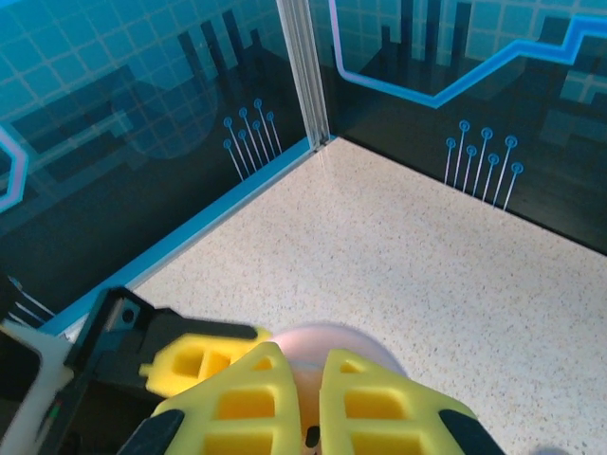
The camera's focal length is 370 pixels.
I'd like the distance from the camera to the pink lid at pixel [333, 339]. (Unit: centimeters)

10.4 cm

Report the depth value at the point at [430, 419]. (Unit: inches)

2.4 in

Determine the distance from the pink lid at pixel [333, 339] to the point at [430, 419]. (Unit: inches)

1.8 in

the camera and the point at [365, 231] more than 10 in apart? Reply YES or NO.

YES

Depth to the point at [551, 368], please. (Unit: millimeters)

439 mm

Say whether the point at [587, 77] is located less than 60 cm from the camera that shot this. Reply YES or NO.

YES

